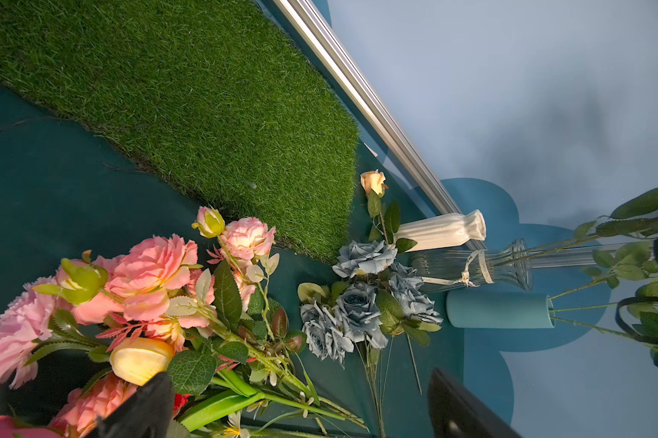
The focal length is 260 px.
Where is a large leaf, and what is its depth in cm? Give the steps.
Position in the image: (227, 299)
Opposite edges: (218, 265), (235, 331)
Size in pixels = sqrt((235 - 218)^2 + (331 - 265)^2) = 68 px
True size ≈ 6.4 cm
Distance = focal length * true size / size in pixels = 260 * 6.4 / 68 = 24.5 cm
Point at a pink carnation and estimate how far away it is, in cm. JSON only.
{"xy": [21, 324], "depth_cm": 17.2}
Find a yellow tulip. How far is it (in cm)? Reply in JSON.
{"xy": [141, 357], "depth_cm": 19.7}
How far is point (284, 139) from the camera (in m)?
0.389
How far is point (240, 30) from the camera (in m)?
0.360
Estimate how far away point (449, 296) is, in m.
0.695
